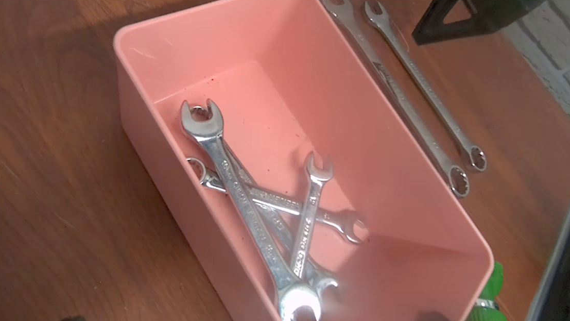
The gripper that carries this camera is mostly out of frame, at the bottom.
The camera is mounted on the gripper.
What side-to-side motion aligns the claw with the small chrome double open-ended wrench at (297,295)? Answer in m.
Right: 0.029 m.

How far away from the fingertips is the pink storage box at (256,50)? Answer in m.
0.241 m.

How far must I push the gripper forward so the fingertips line up with the small chrome double open-ended wrench at (297,295)? Answer in m.
0.104 m.

